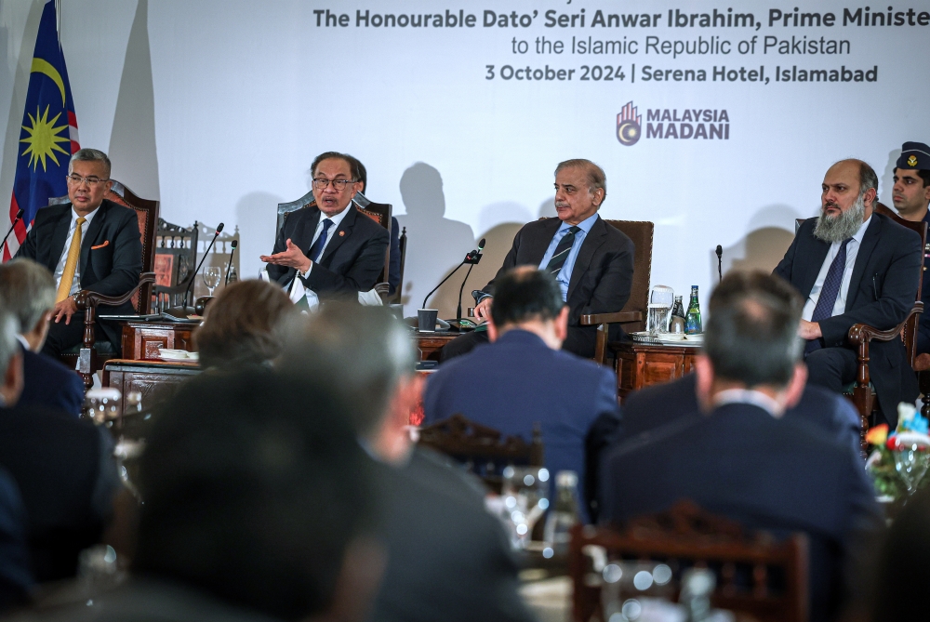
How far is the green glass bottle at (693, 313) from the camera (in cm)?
1106.2
